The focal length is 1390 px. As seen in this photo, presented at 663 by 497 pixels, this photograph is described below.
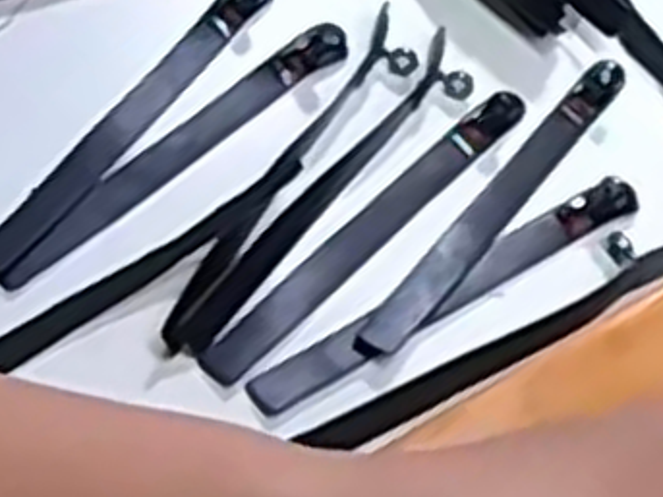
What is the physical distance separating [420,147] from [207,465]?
10.49 inches

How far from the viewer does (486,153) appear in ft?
1.845

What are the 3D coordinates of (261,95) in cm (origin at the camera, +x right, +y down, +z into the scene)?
(-2.8, -6.1, 55.3)

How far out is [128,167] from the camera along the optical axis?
525 millimetres

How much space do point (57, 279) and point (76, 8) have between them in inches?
4.90

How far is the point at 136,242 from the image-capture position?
0.508 metres

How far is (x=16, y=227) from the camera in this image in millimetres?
497

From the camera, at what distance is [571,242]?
1.820ft

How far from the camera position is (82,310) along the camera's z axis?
0.490 metres

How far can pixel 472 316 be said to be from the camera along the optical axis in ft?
1.724

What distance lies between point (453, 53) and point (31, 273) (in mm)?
198

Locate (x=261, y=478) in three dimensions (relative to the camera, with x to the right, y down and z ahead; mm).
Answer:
(-15, 50, 306)

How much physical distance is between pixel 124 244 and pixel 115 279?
0.62 inches

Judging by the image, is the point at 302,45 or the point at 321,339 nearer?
the point at 321,339

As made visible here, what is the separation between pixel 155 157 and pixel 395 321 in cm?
11.0

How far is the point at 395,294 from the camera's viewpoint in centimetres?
52.3

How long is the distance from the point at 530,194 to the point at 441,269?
0.052 meters

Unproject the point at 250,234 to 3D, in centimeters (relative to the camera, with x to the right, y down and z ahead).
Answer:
(-3.0, -0.5, 51.1)

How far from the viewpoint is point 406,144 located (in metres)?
0.554
